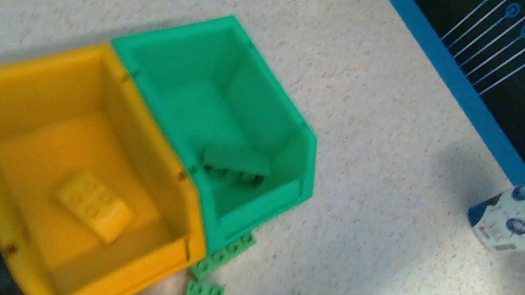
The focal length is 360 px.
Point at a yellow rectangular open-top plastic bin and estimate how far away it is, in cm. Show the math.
Position in the image: (42, 93)
Edge pixels: (21, 61), (133, 293)
Apparent size = √((133 − 21)² + (293 − 61)²) = 258 px
True size ≈ 18.1 cm
Depth = focal length × true size / apparent size = 360 × 18.1 / 258 = 25.3 cm
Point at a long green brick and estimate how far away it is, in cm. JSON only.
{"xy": [223, 254], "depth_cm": 30.9}
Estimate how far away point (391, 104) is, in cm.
47.8
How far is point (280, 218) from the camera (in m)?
0.363
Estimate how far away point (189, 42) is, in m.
0.314
